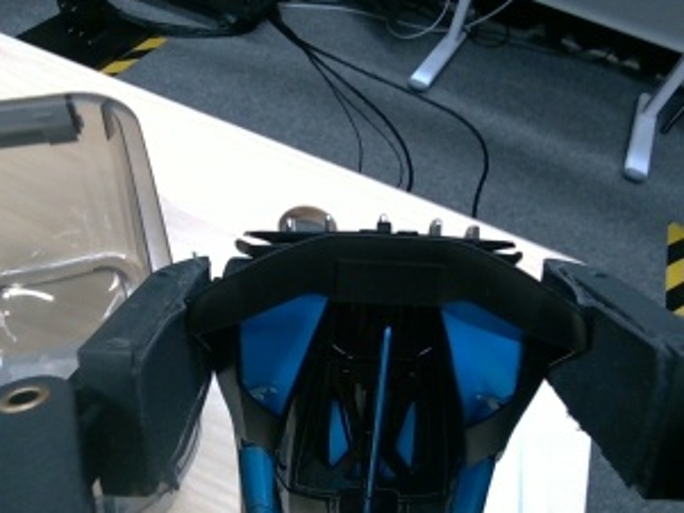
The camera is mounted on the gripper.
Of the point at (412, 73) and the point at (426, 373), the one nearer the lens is the point at (426, 373).
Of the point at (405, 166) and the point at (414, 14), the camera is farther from the point at (414, 14).
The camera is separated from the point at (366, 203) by 0.45 m.
